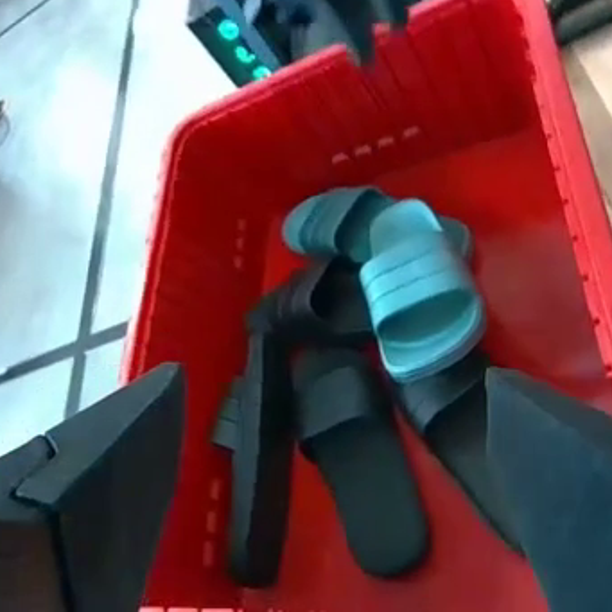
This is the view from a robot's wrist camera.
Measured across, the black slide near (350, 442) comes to 8.7 cm.
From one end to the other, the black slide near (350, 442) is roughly 23.2 cm.
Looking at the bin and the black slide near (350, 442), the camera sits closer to the black slide.
